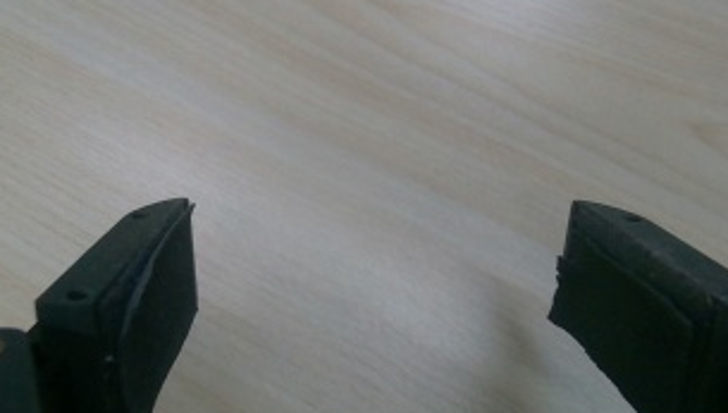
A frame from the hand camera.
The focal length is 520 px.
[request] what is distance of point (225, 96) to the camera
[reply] 14.1 cm
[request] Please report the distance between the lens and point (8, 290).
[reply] 11.6 cm
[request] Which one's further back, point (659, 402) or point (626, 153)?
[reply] point (626, 153)
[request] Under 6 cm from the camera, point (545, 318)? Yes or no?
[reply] no
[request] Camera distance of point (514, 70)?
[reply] 15.0 cm
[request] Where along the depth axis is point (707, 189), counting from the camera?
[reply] 13.8 cm
